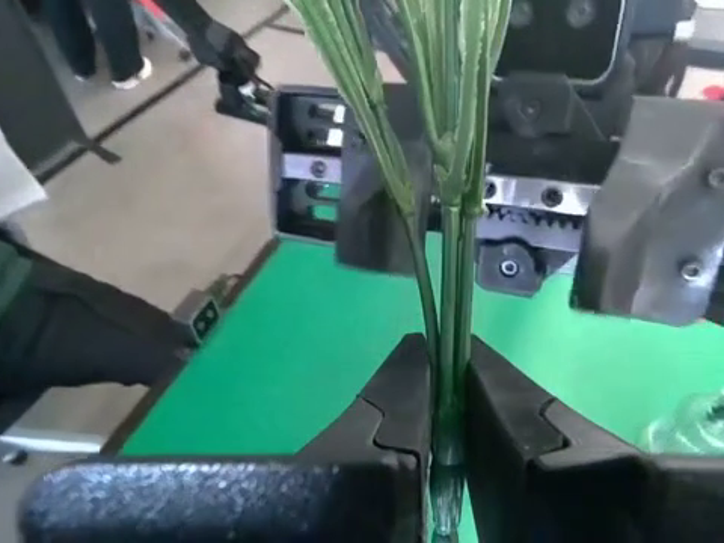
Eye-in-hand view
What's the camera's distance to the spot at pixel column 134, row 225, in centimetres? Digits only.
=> 191.6
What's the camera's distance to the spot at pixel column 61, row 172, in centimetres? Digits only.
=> 212.7
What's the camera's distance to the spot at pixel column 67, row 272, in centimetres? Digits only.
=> 79.1
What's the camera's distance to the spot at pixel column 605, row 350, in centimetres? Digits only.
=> 57.6
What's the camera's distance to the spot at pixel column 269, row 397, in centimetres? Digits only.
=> 53.6
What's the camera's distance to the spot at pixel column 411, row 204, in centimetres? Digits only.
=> 10.4
